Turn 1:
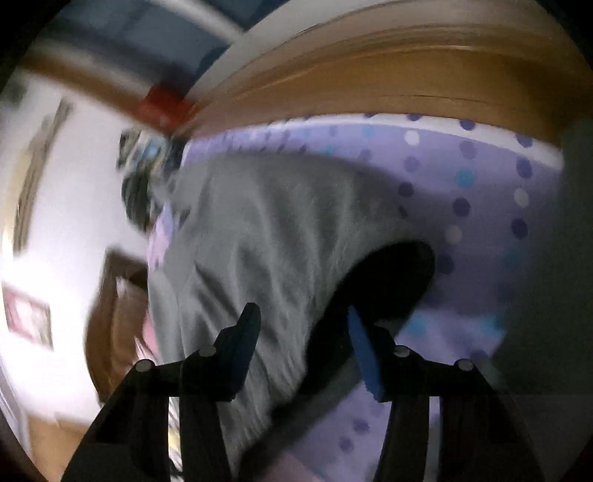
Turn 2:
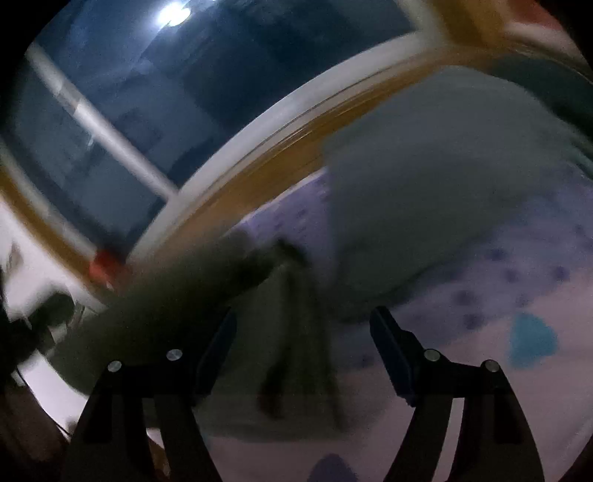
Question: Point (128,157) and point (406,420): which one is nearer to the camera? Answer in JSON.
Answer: {"answer": "point (406,420)"}

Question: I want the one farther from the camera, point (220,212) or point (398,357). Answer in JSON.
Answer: {"answer": "point (220,212)"}

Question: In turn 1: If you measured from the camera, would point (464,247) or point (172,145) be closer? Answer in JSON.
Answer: {"answer": "point (464,247)"}

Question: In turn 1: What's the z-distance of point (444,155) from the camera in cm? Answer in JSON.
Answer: {"answer_cm": 11.2}

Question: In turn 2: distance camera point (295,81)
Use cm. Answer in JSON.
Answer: {"answer_cm": 32.5}

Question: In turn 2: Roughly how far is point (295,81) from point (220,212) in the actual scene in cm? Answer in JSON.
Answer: {"answer_cm": 29.5}

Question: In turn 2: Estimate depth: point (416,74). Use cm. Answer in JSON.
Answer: {"answer_cm": 23.4}

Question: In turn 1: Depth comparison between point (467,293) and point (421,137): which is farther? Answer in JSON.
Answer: {"answer": "point (421,137)"}

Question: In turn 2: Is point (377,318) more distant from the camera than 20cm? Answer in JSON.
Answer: {"answer": false}

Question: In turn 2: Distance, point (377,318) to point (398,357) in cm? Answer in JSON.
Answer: {"answer_cm": 2.9}

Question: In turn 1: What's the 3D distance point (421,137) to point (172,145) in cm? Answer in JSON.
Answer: {"answer_cm": 75.3}

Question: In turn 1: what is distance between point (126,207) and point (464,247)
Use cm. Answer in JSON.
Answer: {"answer_cm": 121.8}

